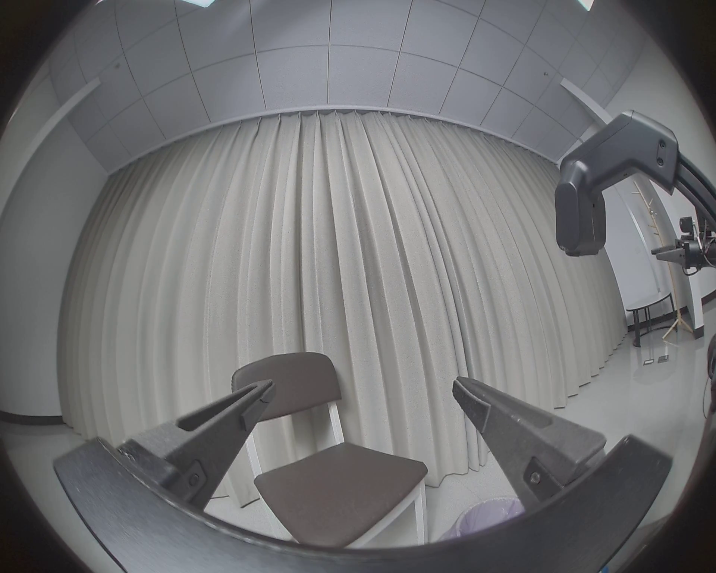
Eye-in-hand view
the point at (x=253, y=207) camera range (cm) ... 101
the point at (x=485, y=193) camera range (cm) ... 124
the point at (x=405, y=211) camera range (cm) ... 111
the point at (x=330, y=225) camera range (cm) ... 101
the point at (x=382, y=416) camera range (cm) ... 74
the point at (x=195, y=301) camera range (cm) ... 82
